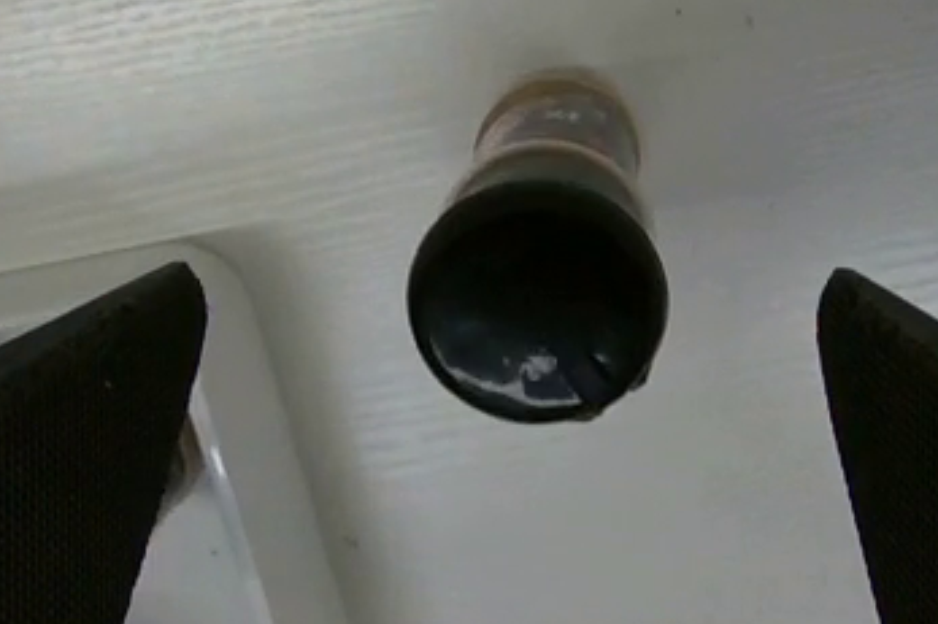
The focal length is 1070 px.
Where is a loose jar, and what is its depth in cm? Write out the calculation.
Position in the image: (539, 301)
Opposite edges: (408, 276), (650, 231)
Apparent span = √((650 - 408)² + (276 - 231)²) = 246 px
True span ≈ 3.8 cm
Distance from the camera = focal length · true span / apparent span = 1070 · 3.8 / 246 = 16.5 cm
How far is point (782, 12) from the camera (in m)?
0.253
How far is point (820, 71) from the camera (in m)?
0.256
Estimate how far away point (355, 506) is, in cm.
29.1
